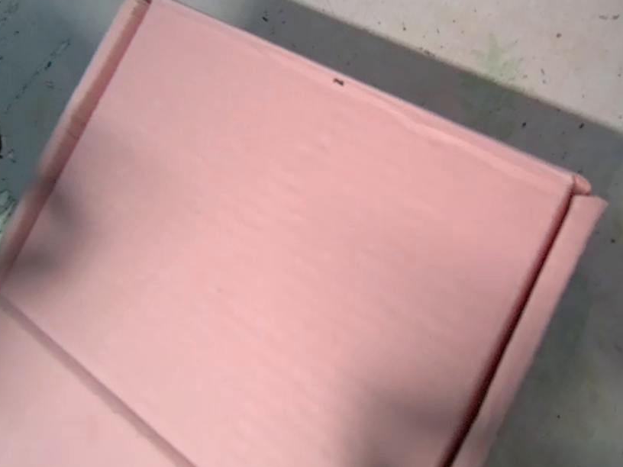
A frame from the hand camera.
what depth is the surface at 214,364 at Approx. 14.0 centimetres.
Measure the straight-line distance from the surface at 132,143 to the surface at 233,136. Approx. 3.5 centimetres.
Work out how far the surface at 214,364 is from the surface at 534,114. Approx. 11.5 centimetres.
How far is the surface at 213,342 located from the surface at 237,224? Approx. 2.9 centimetres.
